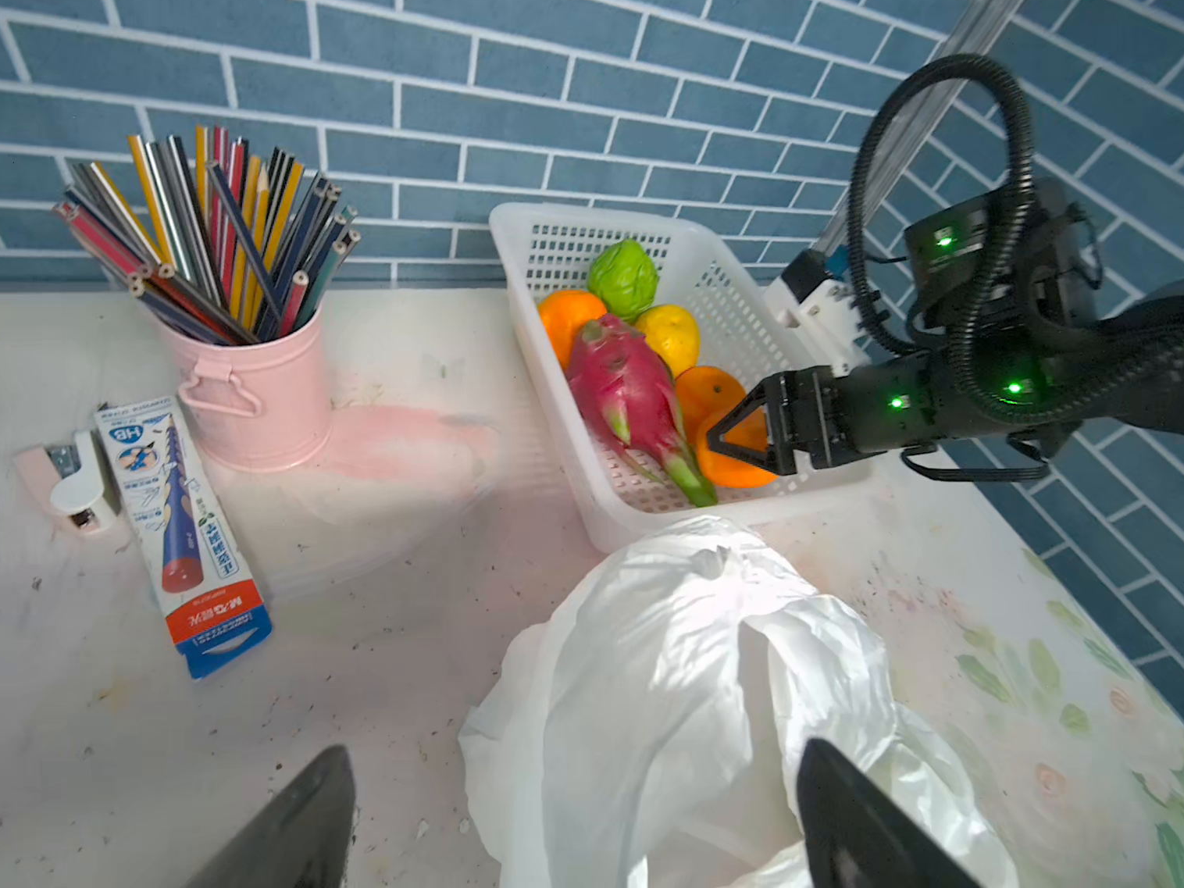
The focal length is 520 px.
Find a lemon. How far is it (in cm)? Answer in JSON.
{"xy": [667, 326], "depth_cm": 51.3}
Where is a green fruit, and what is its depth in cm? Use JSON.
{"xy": [620, 277], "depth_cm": 50.1}
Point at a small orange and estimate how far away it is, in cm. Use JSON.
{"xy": [568, 307], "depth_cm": 48.3}
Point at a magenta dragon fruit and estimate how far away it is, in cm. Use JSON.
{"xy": [620, 375], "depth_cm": 43.0}
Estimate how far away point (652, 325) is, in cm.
51.5
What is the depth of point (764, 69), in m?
0.56
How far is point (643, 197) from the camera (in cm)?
62.4
